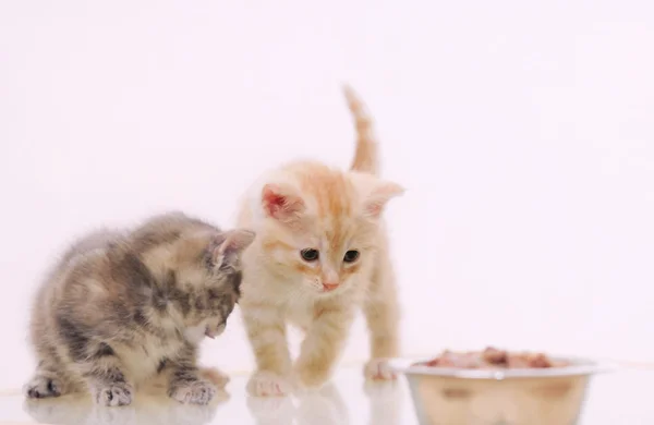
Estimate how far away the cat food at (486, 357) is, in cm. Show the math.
Endpoints: (420, 363), (567, 361)
Physical size ≈ 6.7 cm
Size in the image = √((567 − 420)² + (363 − 361)²) = 147 px
Focal length ≈ 1740 px
Depth = focal length × physical size / size in the image = 1740 × 6.7 / 147 = 79.3 cm
